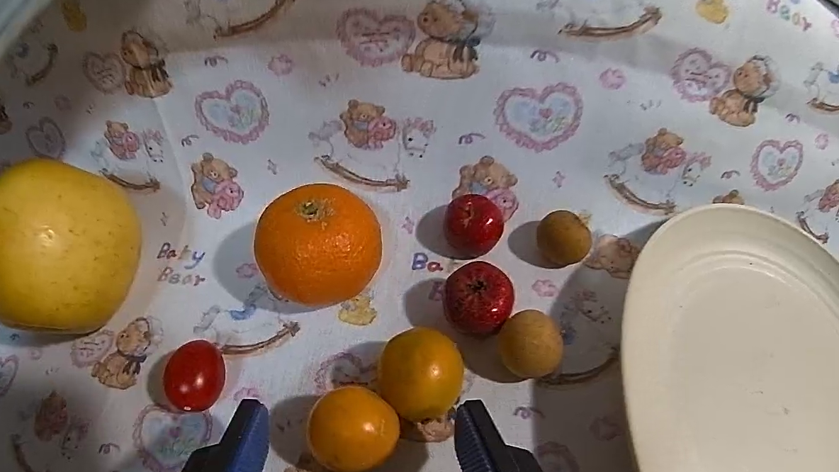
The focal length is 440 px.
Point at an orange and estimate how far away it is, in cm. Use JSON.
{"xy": [319, 236], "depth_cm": 15.3}
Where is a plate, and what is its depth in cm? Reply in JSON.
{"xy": [716, 414], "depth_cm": 11.9}
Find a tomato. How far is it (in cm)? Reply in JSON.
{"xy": [193, 370], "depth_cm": 14.8}
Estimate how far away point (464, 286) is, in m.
0.152
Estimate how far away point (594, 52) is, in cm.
12.6
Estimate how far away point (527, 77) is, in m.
0.143
